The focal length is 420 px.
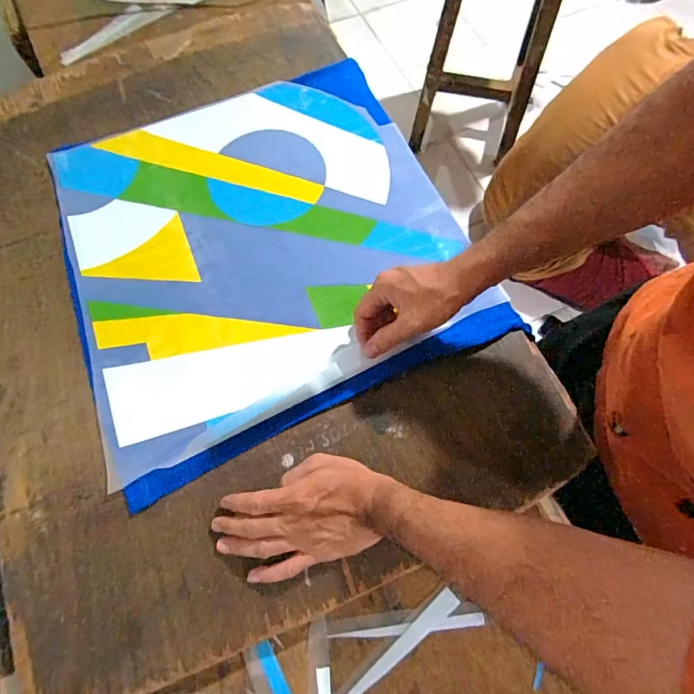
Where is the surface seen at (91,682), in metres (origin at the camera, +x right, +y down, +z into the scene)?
(-0.238, 0.312, 0.388)

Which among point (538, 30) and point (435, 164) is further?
point (435, 164)

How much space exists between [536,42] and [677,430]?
4.505ft

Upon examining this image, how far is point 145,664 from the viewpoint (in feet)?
1.289

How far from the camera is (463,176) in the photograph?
5.251 feet

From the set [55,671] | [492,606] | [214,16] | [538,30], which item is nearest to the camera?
[492,606]

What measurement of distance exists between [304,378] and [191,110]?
1.469 feet

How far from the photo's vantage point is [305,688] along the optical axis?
405mm

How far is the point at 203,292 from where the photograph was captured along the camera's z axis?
52.0 cm

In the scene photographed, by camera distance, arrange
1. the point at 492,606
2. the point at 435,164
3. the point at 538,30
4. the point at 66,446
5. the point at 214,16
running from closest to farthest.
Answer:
the point at 492,606 < the point at 66,446 < the point at 214,16 < the point at 538,30 < the point at 435,164

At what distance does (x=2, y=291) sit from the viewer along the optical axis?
536mm

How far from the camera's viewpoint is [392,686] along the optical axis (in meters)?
0.414

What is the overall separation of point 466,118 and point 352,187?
139.3cm

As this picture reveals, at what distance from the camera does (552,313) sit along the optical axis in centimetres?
138.9

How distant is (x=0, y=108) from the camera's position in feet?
2.098

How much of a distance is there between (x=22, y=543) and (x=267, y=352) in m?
0.318

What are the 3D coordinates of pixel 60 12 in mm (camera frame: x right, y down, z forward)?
(-485, -566, 702)

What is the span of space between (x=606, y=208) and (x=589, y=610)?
0.946 feet

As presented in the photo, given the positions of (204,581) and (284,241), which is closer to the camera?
(204,581)

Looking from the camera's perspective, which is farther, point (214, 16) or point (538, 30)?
point (538, 30)

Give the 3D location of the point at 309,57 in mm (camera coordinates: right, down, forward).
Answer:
(-58, -448, 651)

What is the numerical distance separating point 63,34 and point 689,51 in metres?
1.254

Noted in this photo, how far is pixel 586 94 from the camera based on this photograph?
43.09 inches
